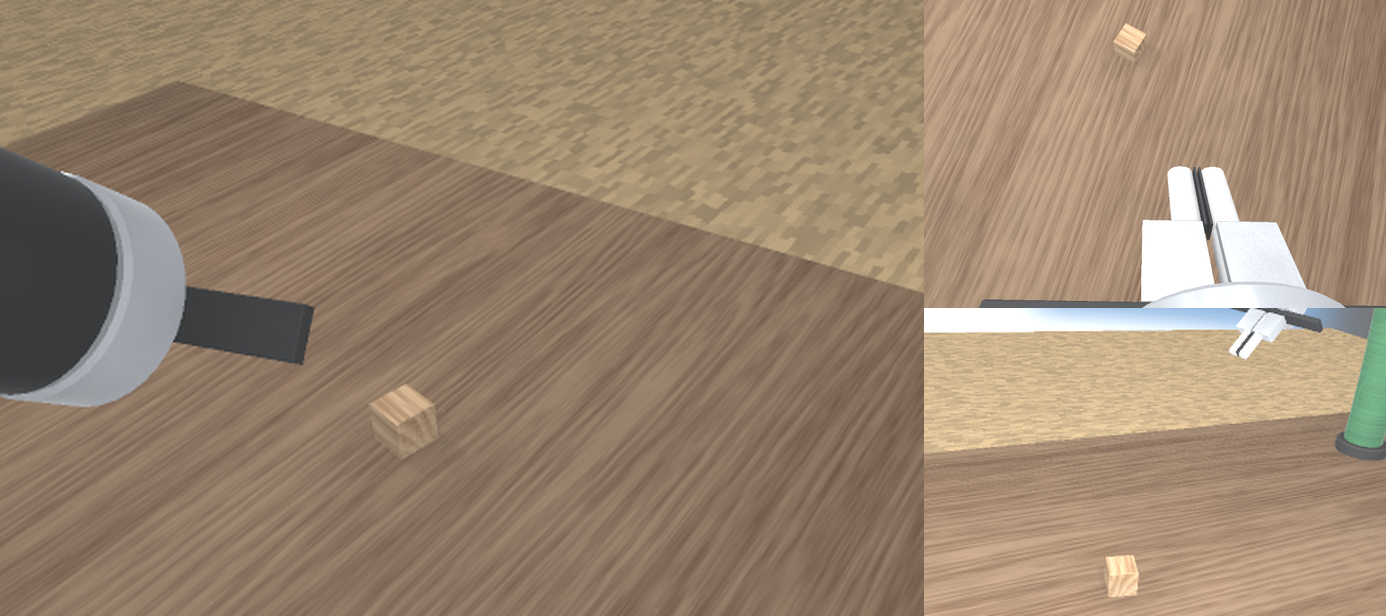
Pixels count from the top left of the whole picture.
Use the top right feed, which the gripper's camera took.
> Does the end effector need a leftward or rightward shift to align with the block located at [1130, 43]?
left
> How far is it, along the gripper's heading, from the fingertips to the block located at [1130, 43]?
25.7 cm
